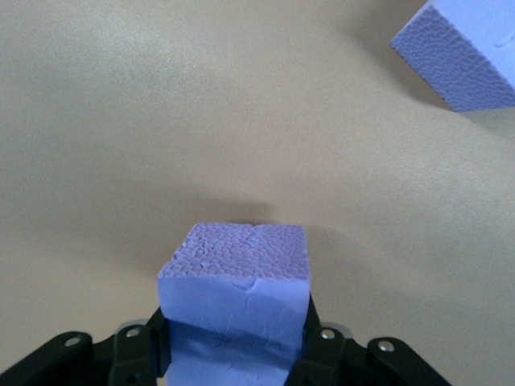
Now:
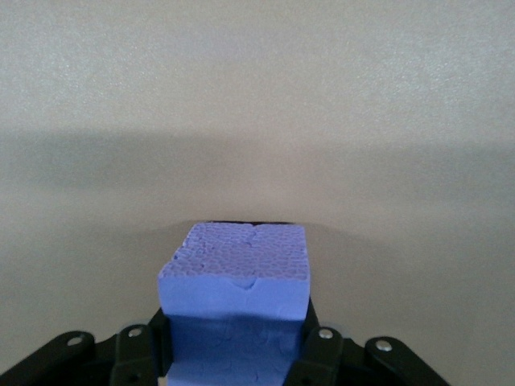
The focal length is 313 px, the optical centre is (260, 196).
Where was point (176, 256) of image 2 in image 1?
moved
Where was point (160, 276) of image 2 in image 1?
moved
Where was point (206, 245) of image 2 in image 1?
moved
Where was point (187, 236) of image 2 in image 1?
moved
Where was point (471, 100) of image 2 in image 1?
out of view
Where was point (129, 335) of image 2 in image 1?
on the gripper
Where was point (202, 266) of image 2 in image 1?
moved
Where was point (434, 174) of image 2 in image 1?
out of view
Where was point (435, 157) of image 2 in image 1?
out of view
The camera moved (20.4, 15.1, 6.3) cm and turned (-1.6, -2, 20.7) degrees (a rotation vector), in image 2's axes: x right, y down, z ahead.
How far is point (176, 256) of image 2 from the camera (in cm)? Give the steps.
Same point in image 1: it moved, so can't triangulate
Estimated depth ≈ 13.6 cm
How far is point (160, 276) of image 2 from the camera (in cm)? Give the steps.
Same point in image 1: it moved, so can't triangulate
Estimated depth ≈ 12.1 cm
